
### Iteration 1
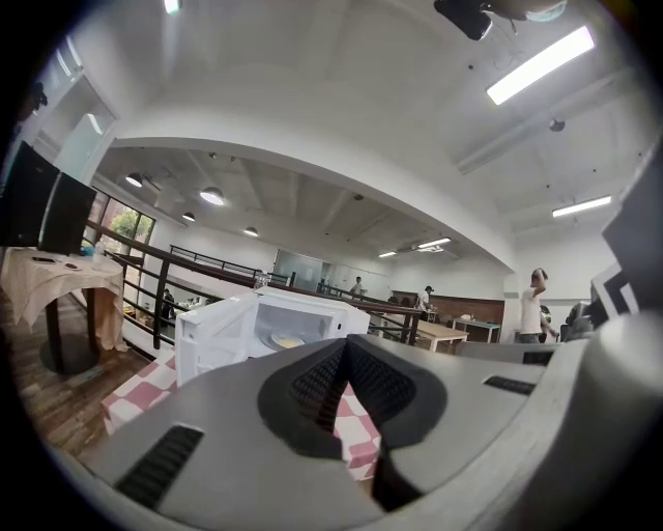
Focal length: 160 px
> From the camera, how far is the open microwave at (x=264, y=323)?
0.666 meters

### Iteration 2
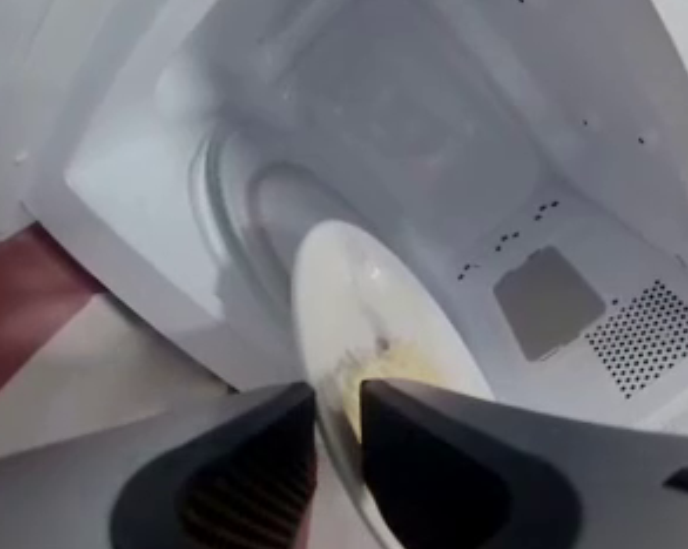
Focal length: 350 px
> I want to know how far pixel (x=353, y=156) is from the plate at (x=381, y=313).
0.226 meters
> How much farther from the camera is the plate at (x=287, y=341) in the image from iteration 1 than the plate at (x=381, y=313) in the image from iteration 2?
0.429 meters
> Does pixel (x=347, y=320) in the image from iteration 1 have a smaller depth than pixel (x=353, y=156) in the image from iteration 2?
No
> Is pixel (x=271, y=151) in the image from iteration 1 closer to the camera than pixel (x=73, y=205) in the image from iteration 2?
No
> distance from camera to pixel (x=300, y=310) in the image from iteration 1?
0.541 meters
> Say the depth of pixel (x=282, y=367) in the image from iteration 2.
0.149 meters
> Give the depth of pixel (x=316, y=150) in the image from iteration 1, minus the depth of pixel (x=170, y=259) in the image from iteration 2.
1.238 meters
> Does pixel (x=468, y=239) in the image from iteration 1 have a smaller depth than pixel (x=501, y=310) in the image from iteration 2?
No
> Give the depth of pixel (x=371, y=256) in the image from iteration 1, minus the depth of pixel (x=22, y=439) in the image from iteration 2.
5.600 meters
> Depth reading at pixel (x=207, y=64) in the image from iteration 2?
0.183 meters
